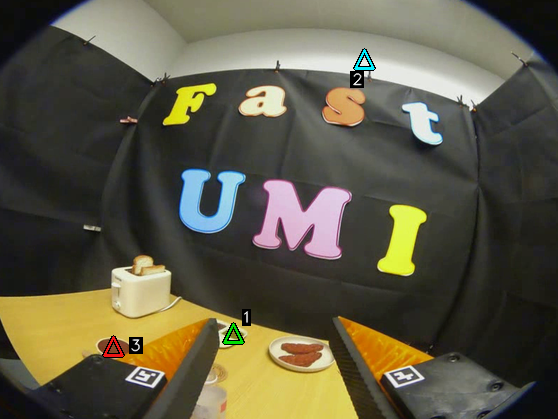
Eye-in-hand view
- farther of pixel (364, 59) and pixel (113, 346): pixel (364, 59)
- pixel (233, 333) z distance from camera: 56.2 cm
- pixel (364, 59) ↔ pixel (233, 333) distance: 160.6 cm
